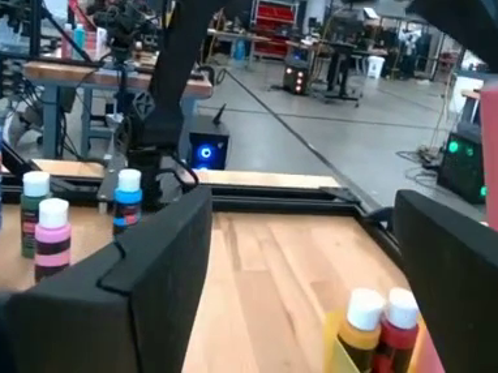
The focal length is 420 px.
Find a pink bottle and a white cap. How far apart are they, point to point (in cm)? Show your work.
Pink bottle: at (54, 230), depth ~ 42.2 cm
White cap: at (366, 301), depth ~ 34.4 cm
Gap across the image ~ 29.8 cm
Depth gap = 42.2 - 34.4 = 7.8 cm
Distance = sqrt(gap across the image**2 + depth gap**2) = sqrt(29.8**2 + 7.8**2) = 30.8 cm
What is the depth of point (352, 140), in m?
4.68
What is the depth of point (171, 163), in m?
0.68
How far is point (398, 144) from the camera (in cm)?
476.9
